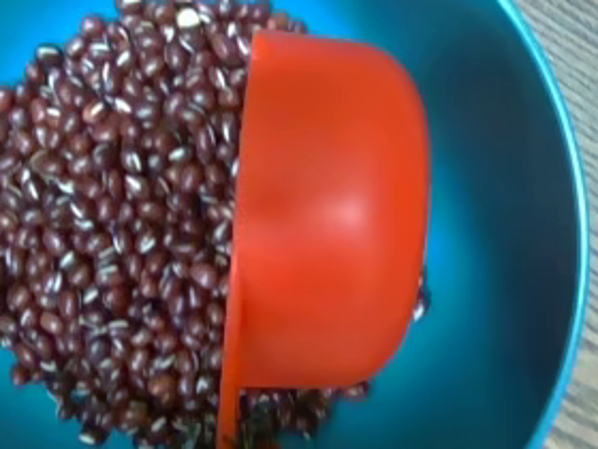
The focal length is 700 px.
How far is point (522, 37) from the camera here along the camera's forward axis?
0.132 m

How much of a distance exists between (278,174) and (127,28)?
10.8 centimetres

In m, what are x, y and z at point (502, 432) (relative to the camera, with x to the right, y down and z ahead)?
(0.040, 0.041, 0.141)

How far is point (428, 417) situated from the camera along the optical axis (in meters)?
0.169

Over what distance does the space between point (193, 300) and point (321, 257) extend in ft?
0.294

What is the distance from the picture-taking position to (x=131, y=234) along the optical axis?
179 millimetres

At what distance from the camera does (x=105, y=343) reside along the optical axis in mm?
181

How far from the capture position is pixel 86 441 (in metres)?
0.187

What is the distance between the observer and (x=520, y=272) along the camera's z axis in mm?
153

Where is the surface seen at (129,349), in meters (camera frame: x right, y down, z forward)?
(-0.045, 0.033, 0.181)

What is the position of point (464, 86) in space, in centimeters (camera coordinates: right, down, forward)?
(3.7, -3.1, 15.9)

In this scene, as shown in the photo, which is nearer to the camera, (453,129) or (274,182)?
(274,182)

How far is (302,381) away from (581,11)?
184 mm

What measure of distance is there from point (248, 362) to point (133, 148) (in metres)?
0.092

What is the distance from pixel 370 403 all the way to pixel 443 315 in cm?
3.1

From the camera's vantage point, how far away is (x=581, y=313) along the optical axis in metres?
0.132

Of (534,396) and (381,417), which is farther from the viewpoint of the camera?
(381,417)

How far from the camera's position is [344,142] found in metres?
0.099

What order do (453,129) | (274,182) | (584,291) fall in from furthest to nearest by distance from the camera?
(453,129) > (584,291) > (274,182)

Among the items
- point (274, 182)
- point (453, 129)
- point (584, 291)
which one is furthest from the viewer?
point (453, 129)

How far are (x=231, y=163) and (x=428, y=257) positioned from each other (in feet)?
0.190

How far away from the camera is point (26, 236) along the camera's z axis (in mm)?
180
